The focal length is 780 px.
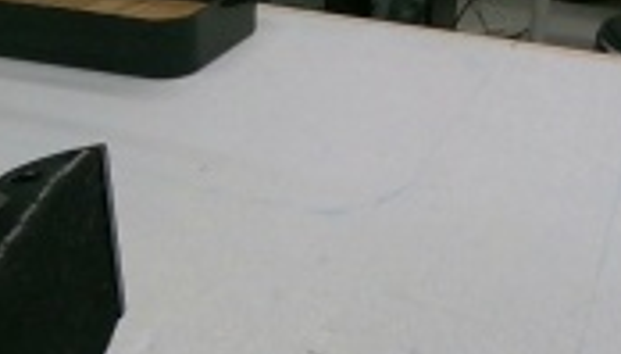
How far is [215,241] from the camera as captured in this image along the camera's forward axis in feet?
0.83

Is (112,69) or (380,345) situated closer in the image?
(380,345)

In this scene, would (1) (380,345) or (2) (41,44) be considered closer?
(1) (380,345)

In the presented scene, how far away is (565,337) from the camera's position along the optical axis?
212 mm

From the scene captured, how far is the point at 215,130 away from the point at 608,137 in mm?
163

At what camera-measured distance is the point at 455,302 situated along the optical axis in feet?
0.73

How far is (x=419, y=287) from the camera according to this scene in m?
0.23

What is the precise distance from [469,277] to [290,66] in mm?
192

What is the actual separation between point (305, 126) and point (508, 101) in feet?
0.32

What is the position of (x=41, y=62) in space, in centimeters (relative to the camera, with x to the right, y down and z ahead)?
(-13.6, -5.8, 39.8)

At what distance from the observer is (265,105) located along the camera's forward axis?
0.35 m

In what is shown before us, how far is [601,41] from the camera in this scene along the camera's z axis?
1.11 meters

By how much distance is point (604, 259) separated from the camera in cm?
23.9

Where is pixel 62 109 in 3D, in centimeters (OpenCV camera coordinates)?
(-10.9, -3.0, 34.6)

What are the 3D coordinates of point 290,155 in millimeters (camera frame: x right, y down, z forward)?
(-7, -9, 304)

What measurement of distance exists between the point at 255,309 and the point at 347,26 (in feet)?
0.86

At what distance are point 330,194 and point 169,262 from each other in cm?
6.4

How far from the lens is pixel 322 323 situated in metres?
0.22

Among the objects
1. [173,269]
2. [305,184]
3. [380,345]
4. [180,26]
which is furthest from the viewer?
[180,26]

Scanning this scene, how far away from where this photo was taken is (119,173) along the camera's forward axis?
29.3cm

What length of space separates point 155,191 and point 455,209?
0.351ft

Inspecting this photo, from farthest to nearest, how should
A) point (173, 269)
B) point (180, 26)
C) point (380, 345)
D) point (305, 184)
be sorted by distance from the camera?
point (180, 26)
point (305, 184)
point (173, 269)
point (380, 345)

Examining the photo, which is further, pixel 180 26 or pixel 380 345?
pixel 180 26
